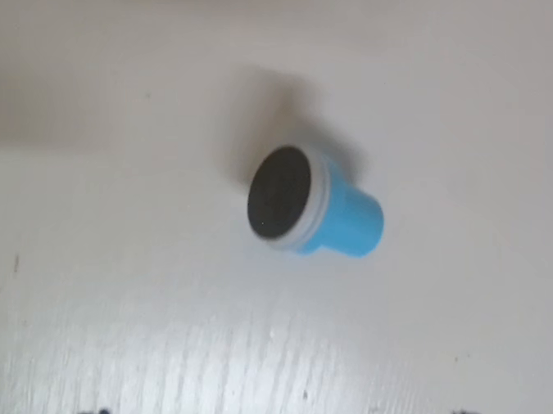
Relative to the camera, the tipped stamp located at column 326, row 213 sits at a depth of 13.3 cm.
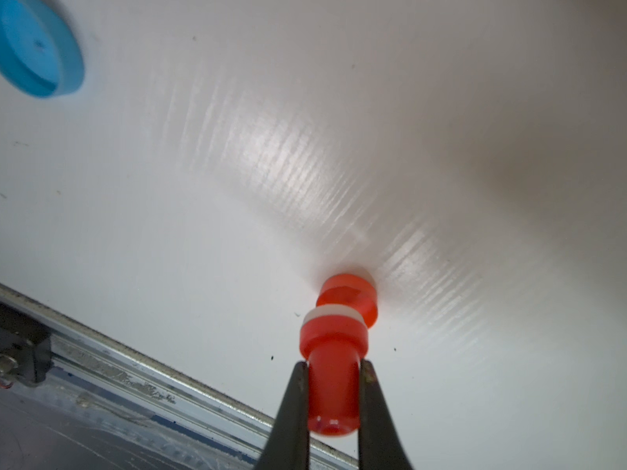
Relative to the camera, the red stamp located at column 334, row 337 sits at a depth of 9.0 cm.
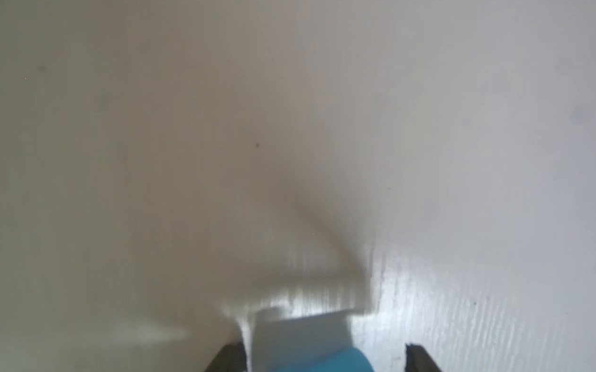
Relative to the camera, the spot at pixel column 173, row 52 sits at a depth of 7.3 cm.
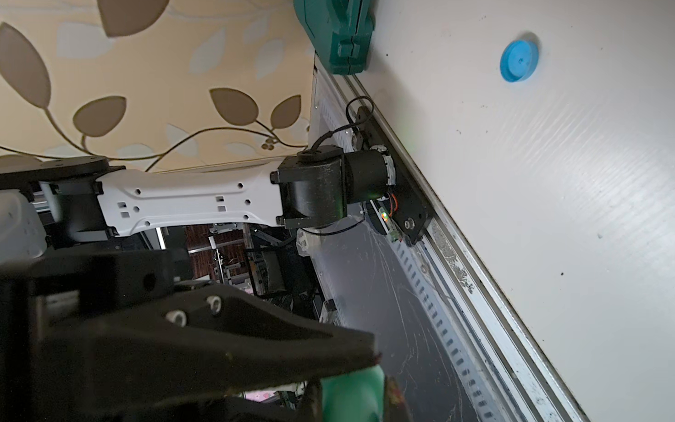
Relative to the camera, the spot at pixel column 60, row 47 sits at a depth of 48.3 cm.
